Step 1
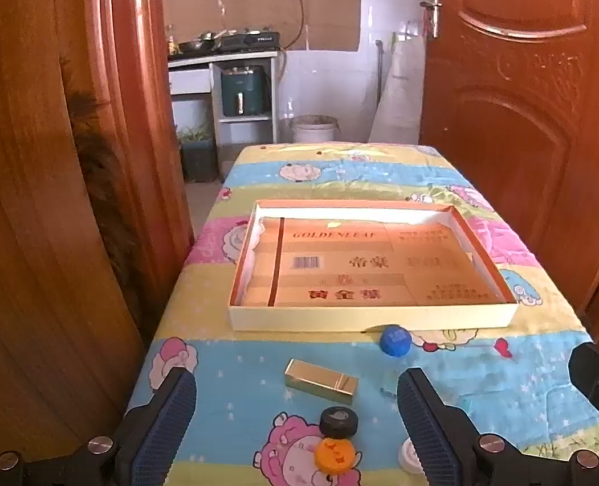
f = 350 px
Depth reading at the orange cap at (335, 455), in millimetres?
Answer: 219
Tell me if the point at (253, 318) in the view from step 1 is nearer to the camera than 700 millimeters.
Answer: Yes
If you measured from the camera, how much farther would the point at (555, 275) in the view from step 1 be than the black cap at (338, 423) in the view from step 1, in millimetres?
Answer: 463
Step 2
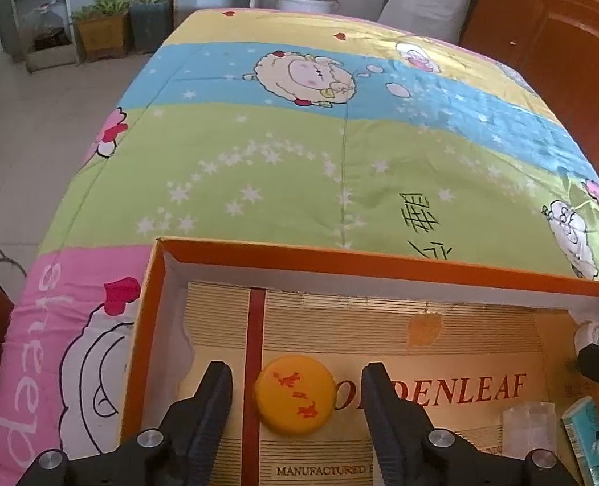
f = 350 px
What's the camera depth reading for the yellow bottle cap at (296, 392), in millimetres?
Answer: 113
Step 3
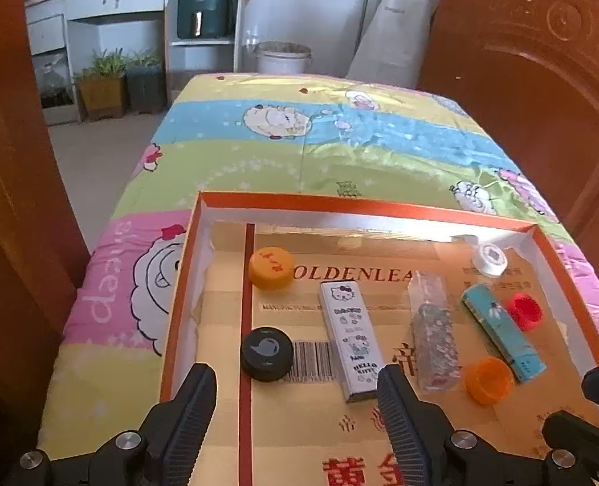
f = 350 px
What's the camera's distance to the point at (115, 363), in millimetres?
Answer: 176
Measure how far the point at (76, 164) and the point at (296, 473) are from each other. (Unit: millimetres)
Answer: 1515
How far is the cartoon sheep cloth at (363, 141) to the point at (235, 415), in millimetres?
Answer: 339
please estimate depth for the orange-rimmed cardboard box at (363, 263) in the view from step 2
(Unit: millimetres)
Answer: 132
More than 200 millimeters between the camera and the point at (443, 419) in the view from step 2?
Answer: No
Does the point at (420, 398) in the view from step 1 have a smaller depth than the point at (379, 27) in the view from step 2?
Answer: Yes
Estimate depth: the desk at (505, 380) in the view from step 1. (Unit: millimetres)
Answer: 274
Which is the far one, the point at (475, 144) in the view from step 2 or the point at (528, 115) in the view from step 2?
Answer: point at (528, 115) in the view from step 2
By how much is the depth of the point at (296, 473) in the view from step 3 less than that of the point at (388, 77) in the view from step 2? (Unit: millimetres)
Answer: 161
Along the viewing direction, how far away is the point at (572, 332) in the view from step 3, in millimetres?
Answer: 218
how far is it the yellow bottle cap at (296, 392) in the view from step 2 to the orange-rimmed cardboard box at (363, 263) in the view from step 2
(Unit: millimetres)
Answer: 54
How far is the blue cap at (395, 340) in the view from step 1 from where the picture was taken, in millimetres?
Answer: 311
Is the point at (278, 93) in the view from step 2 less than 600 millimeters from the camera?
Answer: Yes
